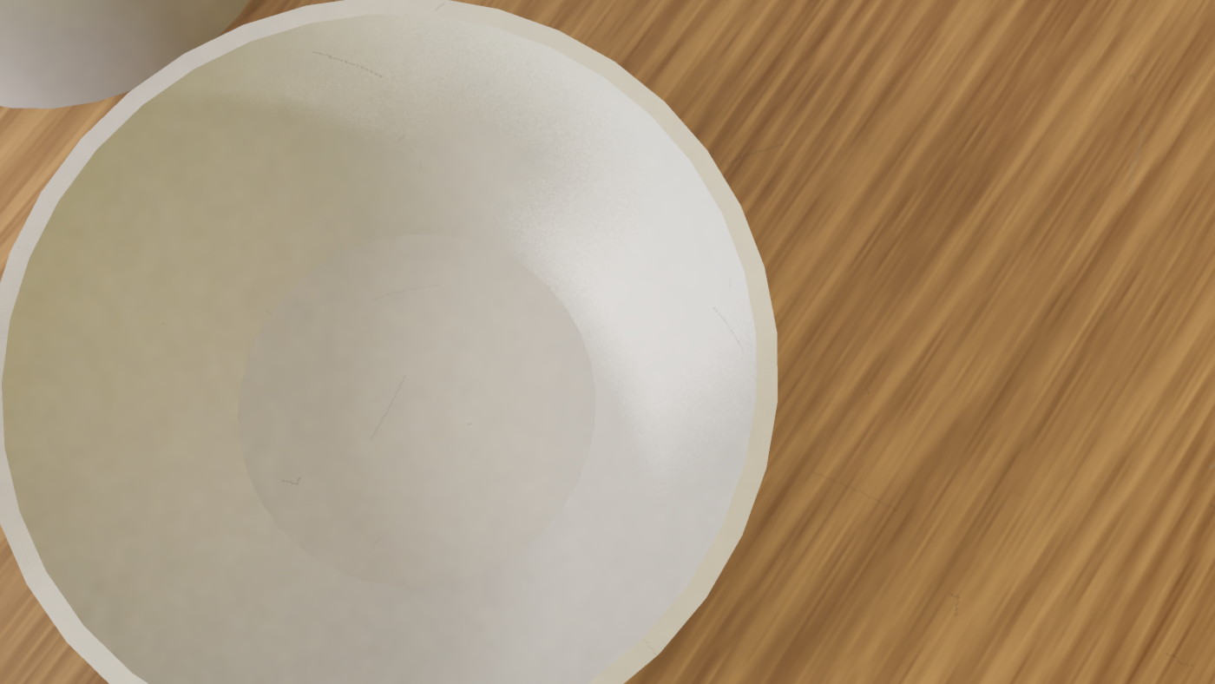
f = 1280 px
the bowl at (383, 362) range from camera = 0.218m
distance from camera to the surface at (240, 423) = 0.215m
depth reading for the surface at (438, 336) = 0.219m
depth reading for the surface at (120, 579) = 0.188m
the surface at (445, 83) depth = 0.207m
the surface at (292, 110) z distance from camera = 0.208m
